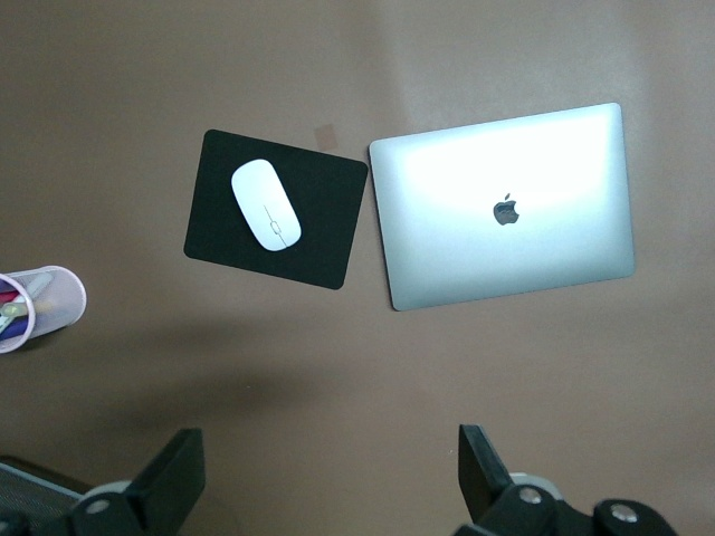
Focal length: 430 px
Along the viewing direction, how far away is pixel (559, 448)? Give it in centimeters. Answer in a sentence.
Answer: From where the picture was taken, pixel (559, 448) is about 56.4 cm away.
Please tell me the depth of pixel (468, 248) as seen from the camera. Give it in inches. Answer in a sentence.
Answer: Pixel (468, 248) lies at roughly 20.9 in from the camera.
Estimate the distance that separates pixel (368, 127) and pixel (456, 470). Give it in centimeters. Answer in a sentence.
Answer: Going straight from pixel (368, 127) to pixel (456, 470) covers 45.6 cm.
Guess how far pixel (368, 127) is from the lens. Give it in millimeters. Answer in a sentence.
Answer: In this image, the depth of pixel (368, 127) is roughly 523 mm.
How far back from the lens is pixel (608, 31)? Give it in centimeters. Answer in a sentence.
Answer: Pixel (608, 31) appears at a camera distance of 50.4 cm.
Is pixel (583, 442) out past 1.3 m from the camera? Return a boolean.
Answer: false
